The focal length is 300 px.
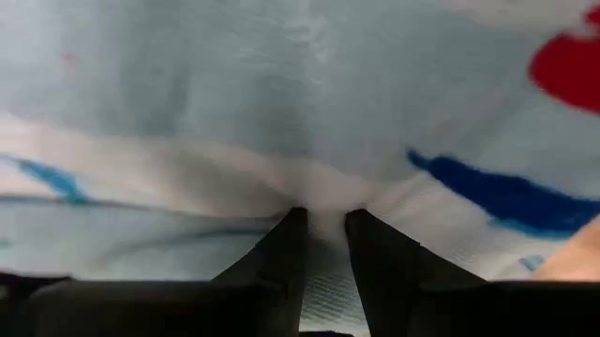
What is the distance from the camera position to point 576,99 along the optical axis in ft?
0.301

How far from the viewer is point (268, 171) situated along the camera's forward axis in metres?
0.099

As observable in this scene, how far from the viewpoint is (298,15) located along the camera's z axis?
0.078 meters

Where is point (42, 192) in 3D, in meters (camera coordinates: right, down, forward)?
(-0.086, 0.007, 0.099)

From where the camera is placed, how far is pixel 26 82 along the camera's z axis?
7.9cm

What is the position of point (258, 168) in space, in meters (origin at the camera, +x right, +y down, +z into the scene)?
(-0.014, -0.001, 0.098)

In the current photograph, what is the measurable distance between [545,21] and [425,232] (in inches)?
2.91

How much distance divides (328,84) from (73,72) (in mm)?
68

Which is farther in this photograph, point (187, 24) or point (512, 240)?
point (512, 240)

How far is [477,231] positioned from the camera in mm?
114

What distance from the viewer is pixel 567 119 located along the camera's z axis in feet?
0.311

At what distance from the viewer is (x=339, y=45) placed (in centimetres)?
8.2

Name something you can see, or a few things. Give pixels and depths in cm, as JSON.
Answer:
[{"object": "towel", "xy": [323, 191], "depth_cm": 10.3}]

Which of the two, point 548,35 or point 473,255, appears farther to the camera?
point 473,255

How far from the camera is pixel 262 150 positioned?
95 millimetres

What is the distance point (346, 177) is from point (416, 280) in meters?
0.047

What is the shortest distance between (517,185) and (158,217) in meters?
0.126
